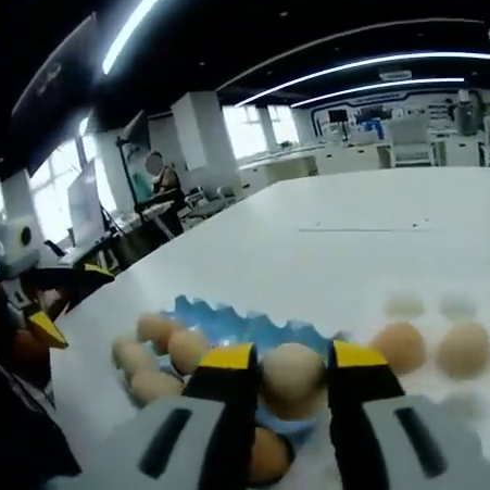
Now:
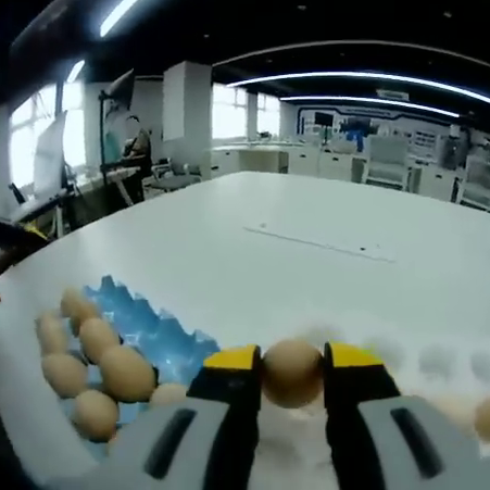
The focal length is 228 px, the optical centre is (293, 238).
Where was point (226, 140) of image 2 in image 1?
[250, 158]
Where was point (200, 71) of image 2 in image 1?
[206, 98]
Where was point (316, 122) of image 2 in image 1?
[332, 120]
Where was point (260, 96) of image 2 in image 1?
[270, 108]
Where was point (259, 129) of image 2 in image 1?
[278, 140]
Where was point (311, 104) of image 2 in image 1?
[321, 104]
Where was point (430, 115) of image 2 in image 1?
[437, 86]
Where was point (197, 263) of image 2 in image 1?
[264, 269]
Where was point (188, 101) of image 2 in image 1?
[202, 129]
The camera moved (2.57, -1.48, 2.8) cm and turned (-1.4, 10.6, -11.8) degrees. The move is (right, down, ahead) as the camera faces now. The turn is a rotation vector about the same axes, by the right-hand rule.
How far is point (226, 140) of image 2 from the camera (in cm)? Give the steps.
Match in image 1: (250, 158)
Lens distortion: too large to triangulate
Depth by eye: about 525.5 cm
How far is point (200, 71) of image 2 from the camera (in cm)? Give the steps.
Match in image 1: (206, 98)
Lens distortion: too large to triangulate
Depth by eye: about 326.5 cm
